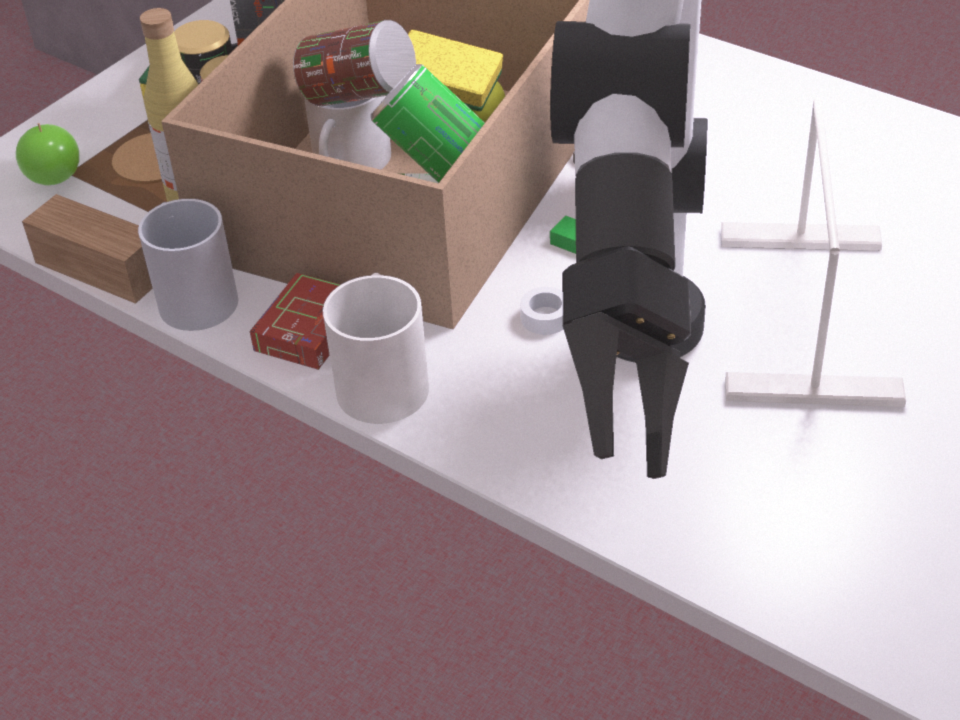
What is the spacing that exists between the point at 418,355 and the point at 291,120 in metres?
0.438

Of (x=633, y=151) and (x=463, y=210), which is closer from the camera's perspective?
(x=633, y=151)

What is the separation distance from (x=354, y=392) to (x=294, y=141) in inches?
17.27

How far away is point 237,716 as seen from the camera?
6.742ft

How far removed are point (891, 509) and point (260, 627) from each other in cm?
112.9

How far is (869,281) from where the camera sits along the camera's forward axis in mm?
1495

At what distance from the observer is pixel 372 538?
227.1cm

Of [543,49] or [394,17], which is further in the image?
[394,17]

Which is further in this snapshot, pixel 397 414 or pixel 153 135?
pixel 153 135

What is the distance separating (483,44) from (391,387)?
546 millimetres

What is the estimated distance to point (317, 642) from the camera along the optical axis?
2.138m

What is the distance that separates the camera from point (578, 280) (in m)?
0.960

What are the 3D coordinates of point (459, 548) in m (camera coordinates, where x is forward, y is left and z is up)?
(2.249, 0.030, -0.280)

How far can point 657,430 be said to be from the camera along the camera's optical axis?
3.161 ft

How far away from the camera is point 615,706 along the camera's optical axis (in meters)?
2.038

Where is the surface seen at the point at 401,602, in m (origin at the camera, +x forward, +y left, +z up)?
(2.182, 0.113, -0.349)

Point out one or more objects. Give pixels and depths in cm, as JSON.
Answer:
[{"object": "box", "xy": [296, 323], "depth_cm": 144.8}, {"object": "can", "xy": [352, 63], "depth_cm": 151.8}]

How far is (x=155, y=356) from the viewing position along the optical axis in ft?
8.483
